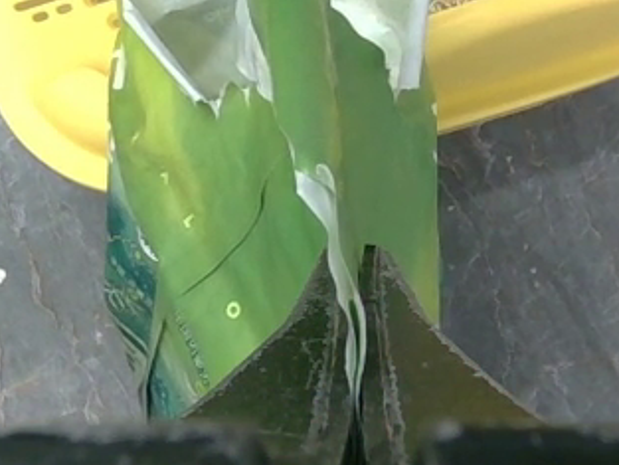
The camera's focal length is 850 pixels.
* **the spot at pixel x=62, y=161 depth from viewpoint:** 344 millimeters.
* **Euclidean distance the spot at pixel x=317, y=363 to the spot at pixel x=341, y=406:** 12 millimeters.
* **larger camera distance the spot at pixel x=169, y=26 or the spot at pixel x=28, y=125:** The spot at pixel x=28, y=125.
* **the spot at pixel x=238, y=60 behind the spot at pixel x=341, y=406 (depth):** 128 millimeters.
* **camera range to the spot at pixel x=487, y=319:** 444 millimeters.
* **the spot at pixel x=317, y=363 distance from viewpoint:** 96 millimeters.
